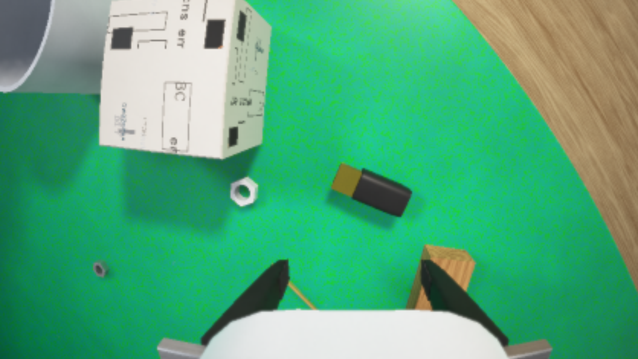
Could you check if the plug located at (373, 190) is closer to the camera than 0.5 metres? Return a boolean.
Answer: true
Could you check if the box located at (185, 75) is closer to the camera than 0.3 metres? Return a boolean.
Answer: true
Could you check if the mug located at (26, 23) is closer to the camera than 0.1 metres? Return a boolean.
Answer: false
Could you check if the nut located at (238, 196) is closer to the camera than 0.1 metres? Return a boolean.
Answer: false
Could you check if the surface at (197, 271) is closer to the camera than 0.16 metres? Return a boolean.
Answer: false
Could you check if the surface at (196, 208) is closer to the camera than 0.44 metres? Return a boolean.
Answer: true
